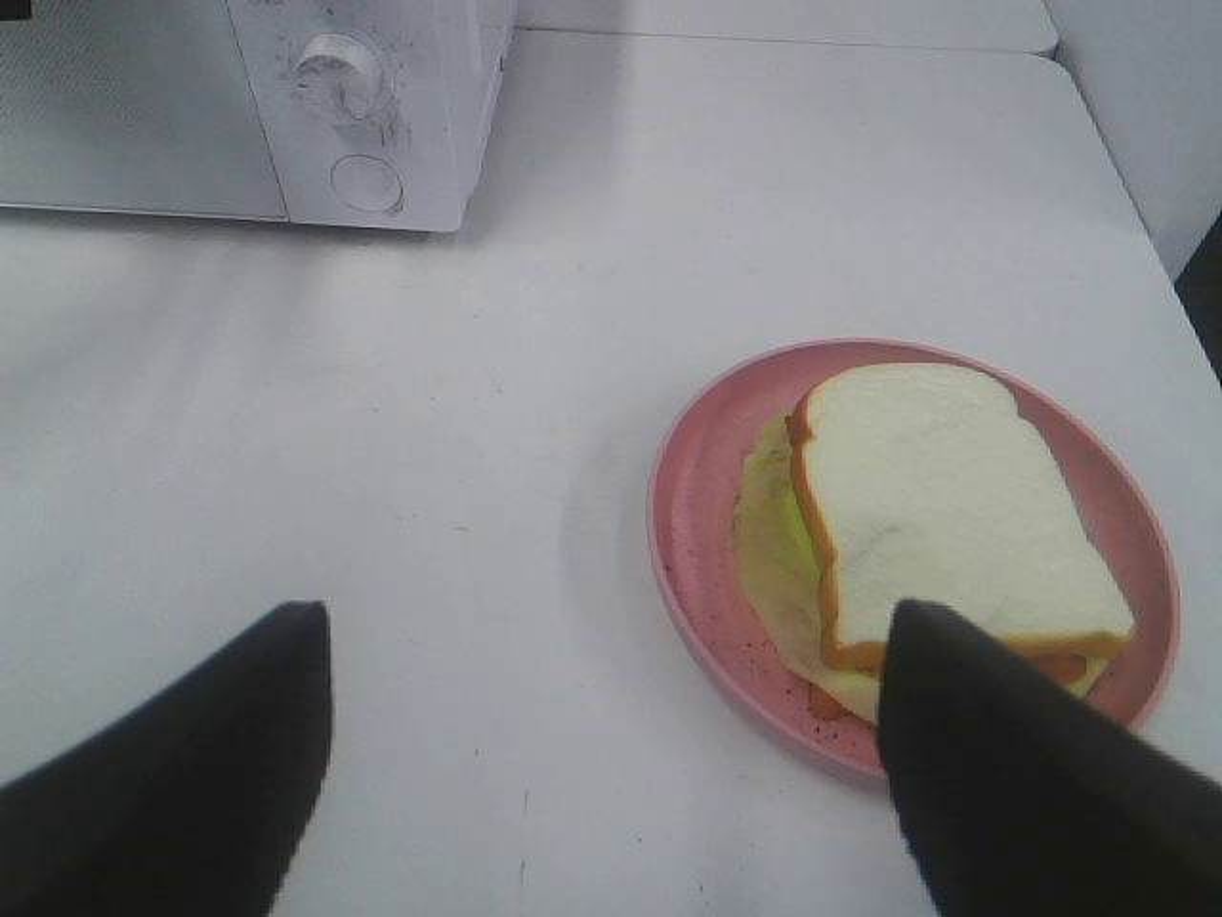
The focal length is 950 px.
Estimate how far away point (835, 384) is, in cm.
40.3
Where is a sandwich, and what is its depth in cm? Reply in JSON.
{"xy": [905, 482], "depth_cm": 37.1}
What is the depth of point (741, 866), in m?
0.33
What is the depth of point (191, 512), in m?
0.42
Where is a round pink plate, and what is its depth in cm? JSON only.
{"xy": [694, 488], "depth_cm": 42.1}
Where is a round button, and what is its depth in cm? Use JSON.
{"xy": [367, 182], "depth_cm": 49.3}
